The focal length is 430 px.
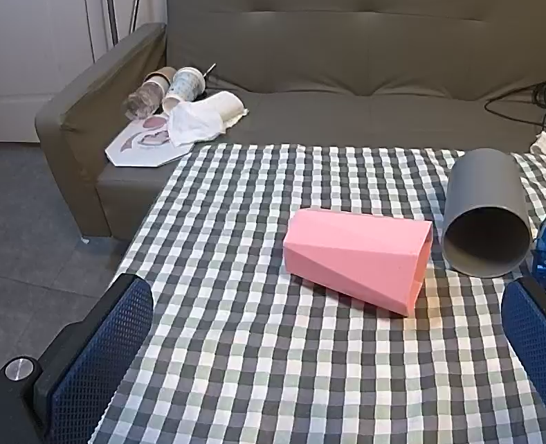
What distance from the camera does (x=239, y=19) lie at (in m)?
1.087

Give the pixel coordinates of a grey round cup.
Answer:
(484, 214)

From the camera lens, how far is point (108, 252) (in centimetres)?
113.6

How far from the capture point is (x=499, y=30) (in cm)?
97.9

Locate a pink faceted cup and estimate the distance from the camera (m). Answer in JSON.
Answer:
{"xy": [360, 260], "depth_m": 0.274}

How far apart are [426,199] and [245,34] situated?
2.921 ft

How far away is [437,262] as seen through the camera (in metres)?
0.331

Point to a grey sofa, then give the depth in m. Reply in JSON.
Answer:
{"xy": [363, 44], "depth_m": 1.066}

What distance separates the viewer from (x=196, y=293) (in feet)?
1.049

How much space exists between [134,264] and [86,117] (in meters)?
0.645

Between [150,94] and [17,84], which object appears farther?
[17,84]

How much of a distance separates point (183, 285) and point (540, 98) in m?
1.168

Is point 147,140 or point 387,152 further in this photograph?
point 147,140

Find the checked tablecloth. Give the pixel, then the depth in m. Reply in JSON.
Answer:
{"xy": [308, 391], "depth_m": 0.250}

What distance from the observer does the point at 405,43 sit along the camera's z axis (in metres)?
1.045

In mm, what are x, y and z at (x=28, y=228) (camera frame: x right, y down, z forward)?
(-791, 50, 1214)

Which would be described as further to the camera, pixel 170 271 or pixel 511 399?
pixel 170 271

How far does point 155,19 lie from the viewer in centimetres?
123.2

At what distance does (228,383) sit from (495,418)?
16.6 centimetres

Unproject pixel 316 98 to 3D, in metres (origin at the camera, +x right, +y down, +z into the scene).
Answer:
(0.114, -0.328, 1.101)

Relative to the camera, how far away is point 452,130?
940mm
